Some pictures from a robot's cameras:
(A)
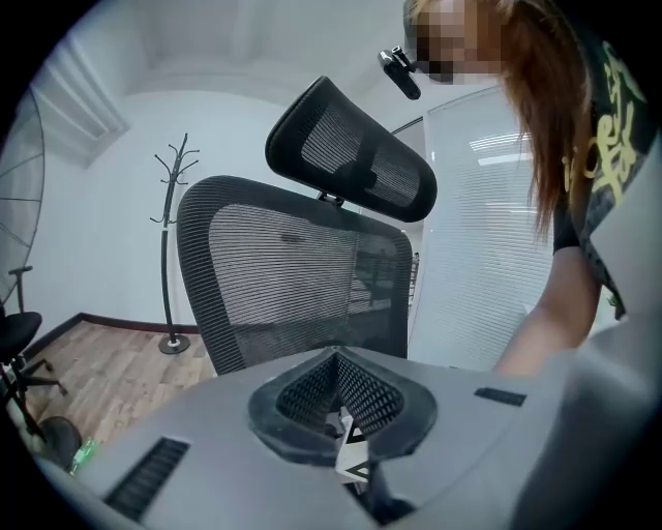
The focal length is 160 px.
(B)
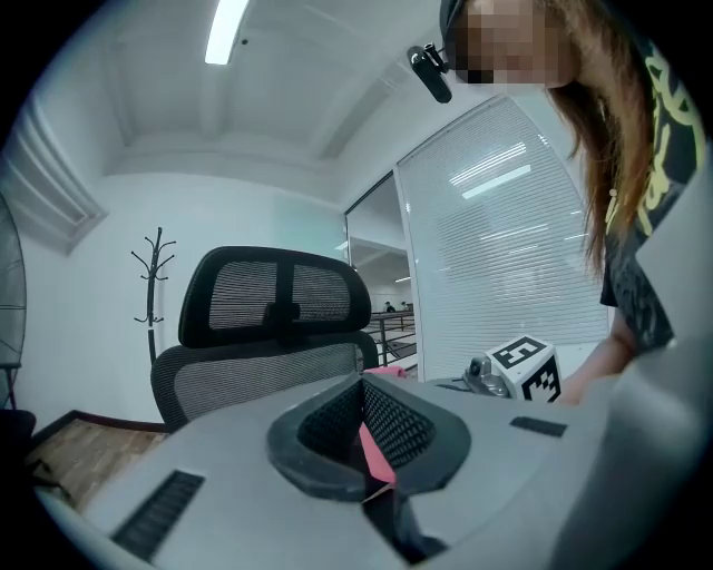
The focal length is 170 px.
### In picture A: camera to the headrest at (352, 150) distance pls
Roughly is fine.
The depth of the headrest at (352, 150) is 23 cm.

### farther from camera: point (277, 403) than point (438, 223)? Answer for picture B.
No.

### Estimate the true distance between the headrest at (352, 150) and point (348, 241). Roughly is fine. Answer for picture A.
The Euclidean distance from the headrest at (352, 150) to point (348, 241) measures 18 cm.

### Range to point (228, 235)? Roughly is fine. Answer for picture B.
Relative to the camera, point (228, 235) sits at a depth of 128 cm.

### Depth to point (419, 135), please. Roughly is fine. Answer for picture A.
Point (419, 135) has a depth from the camera of 113 cm.

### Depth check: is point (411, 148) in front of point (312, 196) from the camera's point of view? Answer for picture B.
Yes.

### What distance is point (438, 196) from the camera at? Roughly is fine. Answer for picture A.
The range from the camera to point (438, 196) is 99 cm.

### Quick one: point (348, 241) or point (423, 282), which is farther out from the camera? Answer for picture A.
Of point (423, 282) and point (348, 241), the one farther from the camera is point (423, 282).

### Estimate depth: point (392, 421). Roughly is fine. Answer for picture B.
The estimated depth of point (392, 421) from the camera is 7 cm.

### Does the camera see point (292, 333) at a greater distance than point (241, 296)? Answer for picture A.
Yes.

